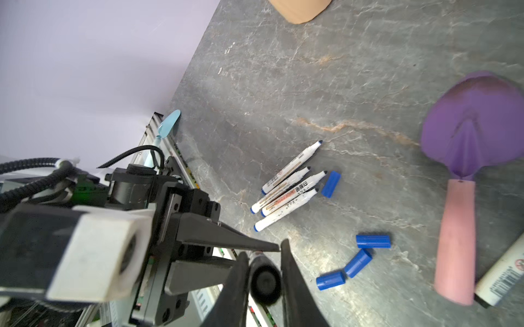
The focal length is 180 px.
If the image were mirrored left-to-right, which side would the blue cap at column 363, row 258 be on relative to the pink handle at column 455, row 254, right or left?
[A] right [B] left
A
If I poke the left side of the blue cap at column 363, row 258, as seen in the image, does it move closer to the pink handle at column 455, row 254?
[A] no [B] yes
B
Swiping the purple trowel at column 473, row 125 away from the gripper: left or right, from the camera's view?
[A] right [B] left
A
